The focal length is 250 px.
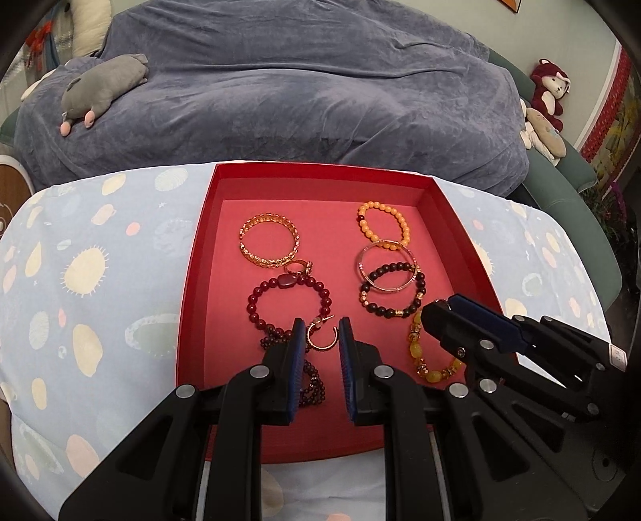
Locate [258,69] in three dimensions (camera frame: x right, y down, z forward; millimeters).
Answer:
(-250, -762, 742)

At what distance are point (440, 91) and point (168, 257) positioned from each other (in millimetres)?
1152

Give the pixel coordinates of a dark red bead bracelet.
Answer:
(289,302)

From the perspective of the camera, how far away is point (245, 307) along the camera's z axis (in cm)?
18.8

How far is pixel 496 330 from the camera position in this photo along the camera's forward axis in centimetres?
10.6

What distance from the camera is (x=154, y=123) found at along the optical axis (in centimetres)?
51.4

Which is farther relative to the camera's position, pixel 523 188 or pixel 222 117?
pixel 523 188

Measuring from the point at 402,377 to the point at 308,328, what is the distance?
0.377 ft

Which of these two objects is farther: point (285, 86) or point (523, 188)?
point (523, 188)

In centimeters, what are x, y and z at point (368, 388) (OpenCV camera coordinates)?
(1.6, 4.4, 7.5)

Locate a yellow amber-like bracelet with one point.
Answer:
(431, 358)

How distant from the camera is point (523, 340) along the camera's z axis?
3.59 inches

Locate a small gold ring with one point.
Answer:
(301, 267)

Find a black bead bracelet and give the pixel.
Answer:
(390, 312)

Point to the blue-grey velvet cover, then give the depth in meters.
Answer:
(304, 76), 0.690 meters

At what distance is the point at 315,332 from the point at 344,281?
0.182 feet

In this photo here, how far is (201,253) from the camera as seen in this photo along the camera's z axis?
0.564 feet

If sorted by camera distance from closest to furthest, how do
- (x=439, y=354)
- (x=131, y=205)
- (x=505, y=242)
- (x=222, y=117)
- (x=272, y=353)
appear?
1. (x=272, y=353)
2. (x=439, y=354)
3. (x=131, y=205)
4. (x=505, y=242)
5. (x=222, y=117)

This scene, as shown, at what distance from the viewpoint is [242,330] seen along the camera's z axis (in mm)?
176

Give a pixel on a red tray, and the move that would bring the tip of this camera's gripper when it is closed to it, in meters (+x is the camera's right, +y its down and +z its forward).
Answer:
(196, 257), offset (-0.088, -0.037, 0.029)

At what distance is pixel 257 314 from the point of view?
0.591 feet

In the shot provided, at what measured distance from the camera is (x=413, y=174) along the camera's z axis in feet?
0.834

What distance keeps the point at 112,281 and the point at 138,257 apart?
3.8 cm
